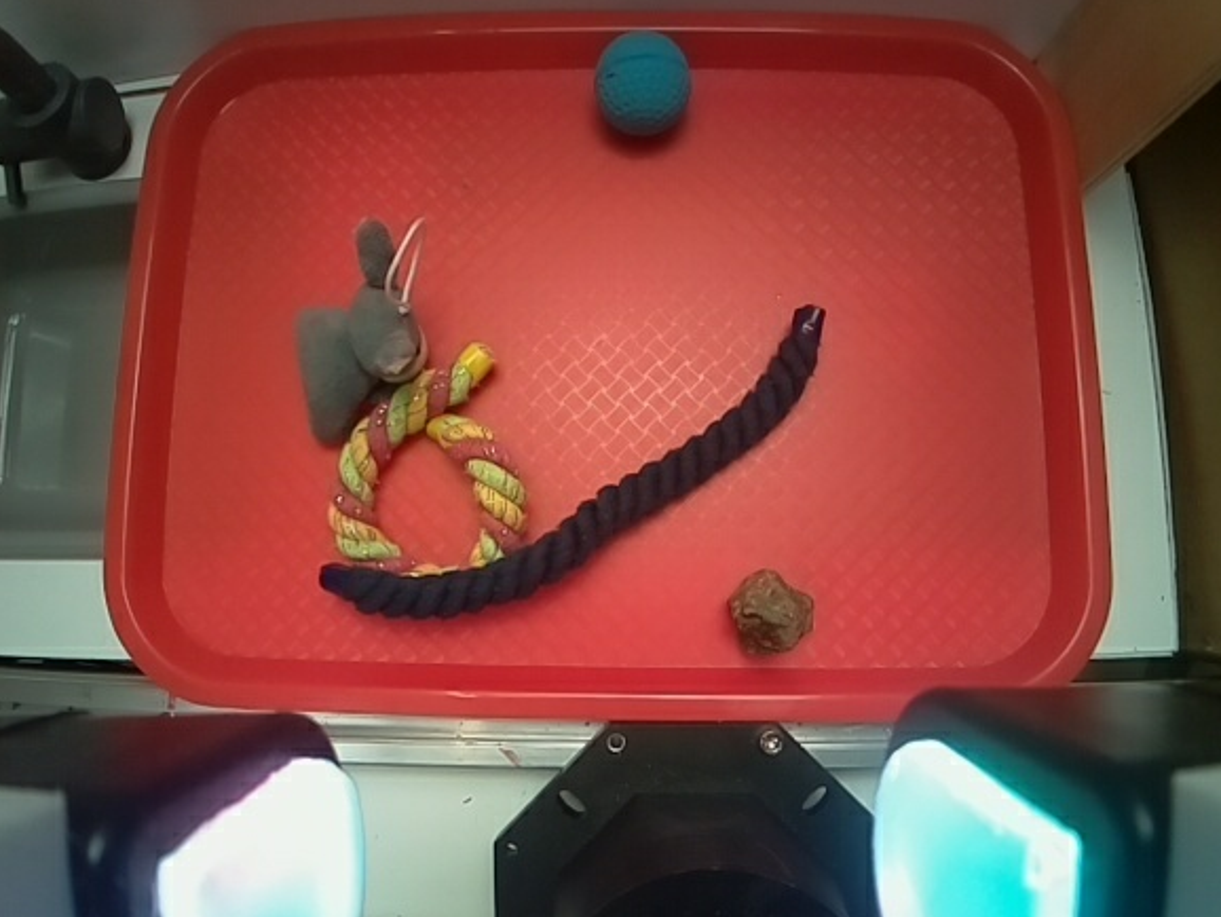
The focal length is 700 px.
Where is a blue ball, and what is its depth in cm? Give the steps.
Pixel: (643, 83)
Opposite edges: (644, 32), (644, 138)
Apparent size = 138 - 32 = 106 px
True size ≈ 4.7 cm
Depth = focal length · true size / apparent size = 700 · 4.7 / 106 = 31.0 cm
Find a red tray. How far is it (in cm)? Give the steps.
Pixel: (1053, 368)
Opposite edges: (123, 369), (1095, 369)
Apparent size = 1095 - 123 = 972 px
True size ≈ 43.9 cm
Depth = focal length · true size / apparent size = 700 · 43.9 / 972 = 31.6 cm
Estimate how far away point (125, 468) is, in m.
0.30
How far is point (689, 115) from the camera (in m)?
0.33
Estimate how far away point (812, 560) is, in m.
0.31
